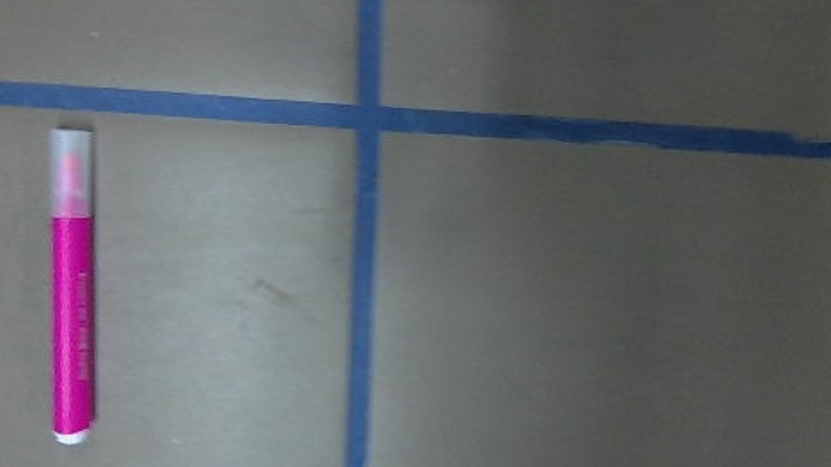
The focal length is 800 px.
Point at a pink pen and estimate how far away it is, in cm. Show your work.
Pixel: (71, 146)
Edges: (71, 131), (73, 443)
Span in pixels = sqrt((73 - 71)^2 + (443 - 131)^2) = 312 px
True span ≈ 13.6 cm
Distance = focal length * true span / span in pixels = 800 * 13.6 / 312 = 34.9 cm
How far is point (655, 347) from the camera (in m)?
0.346
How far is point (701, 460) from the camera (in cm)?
35.3
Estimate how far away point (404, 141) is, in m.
0.333
